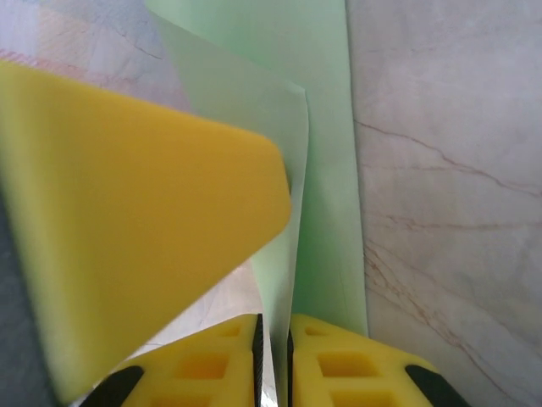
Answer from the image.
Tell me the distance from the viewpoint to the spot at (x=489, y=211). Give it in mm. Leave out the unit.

64

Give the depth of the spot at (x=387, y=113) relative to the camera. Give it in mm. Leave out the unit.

77

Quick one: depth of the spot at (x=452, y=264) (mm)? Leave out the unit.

69

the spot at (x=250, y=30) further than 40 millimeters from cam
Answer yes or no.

yes

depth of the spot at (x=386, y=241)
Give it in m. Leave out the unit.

0.078

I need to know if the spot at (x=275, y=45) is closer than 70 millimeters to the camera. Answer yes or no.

no

